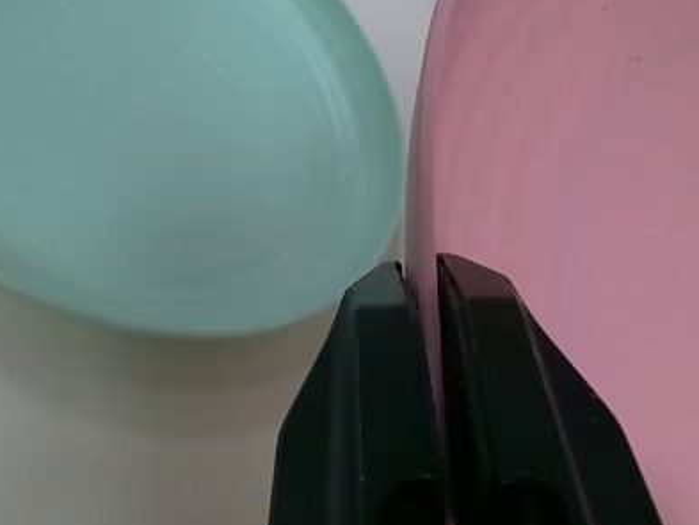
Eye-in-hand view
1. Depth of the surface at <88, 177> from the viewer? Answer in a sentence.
It's roughly 19.4 centimetres from the lens.
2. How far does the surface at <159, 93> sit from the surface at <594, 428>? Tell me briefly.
Around 18.9 centimetres, point to point.
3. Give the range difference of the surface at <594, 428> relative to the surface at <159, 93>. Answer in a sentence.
I'd say -15.4 centimetres.
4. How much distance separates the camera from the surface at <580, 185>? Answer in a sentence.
It's about 12.7 centimetres away.
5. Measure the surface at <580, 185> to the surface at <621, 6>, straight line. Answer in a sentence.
That's roughly 3.6 centimetres.
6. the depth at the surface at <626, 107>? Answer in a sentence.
The depth is 13.3 centimetres.
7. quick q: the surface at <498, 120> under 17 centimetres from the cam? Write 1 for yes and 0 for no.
1
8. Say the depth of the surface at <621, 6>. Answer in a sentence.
It's 13.0 centimetres away.
